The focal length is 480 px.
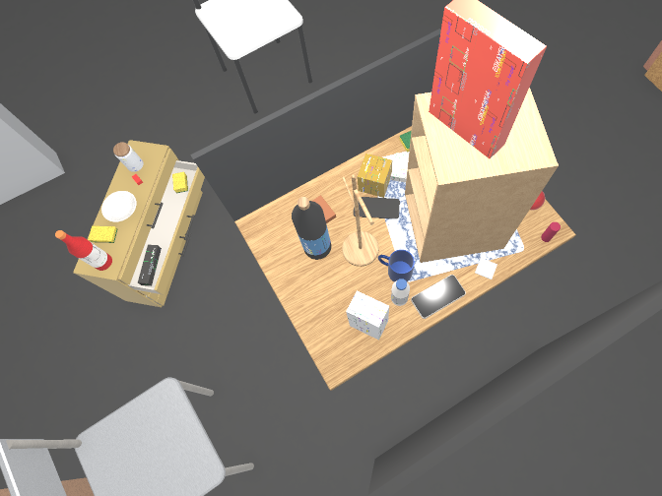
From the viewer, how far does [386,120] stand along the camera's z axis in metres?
1.869

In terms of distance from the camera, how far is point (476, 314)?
2320 millimetres

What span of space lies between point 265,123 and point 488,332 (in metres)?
1.457

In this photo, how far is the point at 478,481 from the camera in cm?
205.6

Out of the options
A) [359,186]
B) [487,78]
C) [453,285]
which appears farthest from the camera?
[359,186]

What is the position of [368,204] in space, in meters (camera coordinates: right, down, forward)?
(0.124, -0.143, 1.566)

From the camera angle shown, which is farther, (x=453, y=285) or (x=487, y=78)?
(x=453, y=285)

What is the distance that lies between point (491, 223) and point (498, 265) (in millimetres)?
239

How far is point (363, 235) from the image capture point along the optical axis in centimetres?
152.2

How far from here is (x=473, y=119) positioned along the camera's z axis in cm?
98.5

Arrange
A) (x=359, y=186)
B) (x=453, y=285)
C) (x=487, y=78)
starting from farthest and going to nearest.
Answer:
1. (x=359, y=186)
2. (x=453, y=285)
3. (x=487, y=78)

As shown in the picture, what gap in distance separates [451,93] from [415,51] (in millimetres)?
710

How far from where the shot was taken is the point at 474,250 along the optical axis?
1451 mm

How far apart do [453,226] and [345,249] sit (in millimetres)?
383

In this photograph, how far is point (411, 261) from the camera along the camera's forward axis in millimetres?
1431

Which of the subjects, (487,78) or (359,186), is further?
(359,186)

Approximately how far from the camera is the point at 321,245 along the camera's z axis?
1.430 metres

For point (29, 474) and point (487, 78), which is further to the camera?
point (29, 474)

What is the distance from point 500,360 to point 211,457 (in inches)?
52.27

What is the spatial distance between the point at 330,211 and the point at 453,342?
109.6cm

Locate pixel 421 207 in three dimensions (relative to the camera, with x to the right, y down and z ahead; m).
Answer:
(0.258, -0.117, 1.368)

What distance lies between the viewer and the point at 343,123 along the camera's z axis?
1738 millimetres

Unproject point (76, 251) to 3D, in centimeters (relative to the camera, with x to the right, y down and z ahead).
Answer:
(-96.2, 1.3, 191.0)
